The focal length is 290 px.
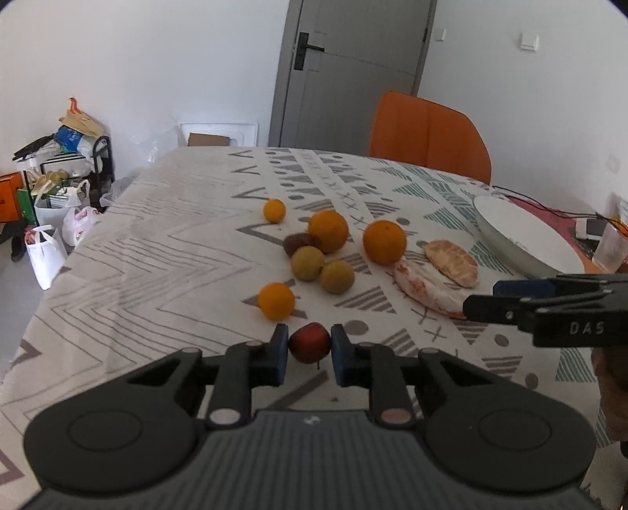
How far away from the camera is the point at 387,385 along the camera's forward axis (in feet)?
0.24

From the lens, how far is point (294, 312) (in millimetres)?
206

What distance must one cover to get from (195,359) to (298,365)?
91 mm

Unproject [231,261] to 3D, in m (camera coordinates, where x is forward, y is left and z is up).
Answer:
(0.235, 0.066, 0.001)

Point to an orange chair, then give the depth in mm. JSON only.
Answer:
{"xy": [430, 137], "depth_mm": 838}

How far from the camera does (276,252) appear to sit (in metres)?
0.26

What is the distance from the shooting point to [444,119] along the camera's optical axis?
0.82 metres

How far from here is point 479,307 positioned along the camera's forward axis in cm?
16.5

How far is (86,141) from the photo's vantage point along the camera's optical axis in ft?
3.78

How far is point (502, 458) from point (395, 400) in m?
0.03

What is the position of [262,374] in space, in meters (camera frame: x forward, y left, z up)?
(0.096, 0.017, -0.039)

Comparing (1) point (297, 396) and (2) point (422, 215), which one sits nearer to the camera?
(1) point (297, 396)

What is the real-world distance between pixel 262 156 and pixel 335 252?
0.28 m

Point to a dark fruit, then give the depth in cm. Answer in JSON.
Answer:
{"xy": [295, 243], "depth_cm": 24.6}

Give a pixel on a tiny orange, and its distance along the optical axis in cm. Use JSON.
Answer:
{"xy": [274, 210], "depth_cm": 28.5}

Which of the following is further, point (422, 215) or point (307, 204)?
point (422, 215)

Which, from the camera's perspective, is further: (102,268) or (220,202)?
(220,202)

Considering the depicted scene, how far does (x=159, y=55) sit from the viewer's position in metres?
1.16

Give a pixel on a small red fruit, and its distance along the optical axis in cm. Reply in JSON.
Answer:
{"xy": [309, 341], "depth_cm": 13.4}

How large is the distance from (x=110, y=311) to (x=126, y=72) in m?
1.76

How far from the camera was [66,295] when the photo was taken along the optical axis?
16.6cm

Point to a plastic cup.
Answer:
[610,247]

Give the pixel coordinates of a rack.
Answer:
[59, 173]
